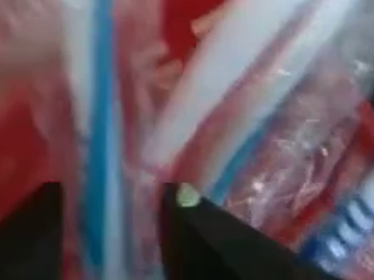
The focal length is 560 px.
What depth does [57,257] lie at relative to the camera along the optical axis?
0.260ft

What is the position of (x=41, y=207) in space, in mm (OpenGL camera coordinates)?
(-24, -11, -89)

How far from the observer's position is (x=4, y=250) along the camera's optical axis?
7.2 cm

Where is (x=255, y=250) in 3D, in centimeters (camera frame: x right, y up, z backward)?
(0.9, -1.5, -8.0)

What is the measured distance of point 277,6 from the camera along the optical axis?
122 mm

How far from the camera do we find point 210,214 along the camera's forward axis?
9.2cm

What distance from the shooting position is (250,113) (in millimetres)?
124

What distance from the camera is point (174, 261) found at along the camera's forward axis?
0.09 meters

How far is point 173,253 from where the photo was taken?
9.5 cm

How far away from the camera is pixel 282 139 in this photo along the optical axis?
0.418ft

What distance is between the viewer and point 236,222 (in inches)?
3.55

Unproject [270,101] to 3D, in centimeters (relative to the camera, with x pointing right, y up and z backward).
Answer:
(1.7, 0.8, -12.4)
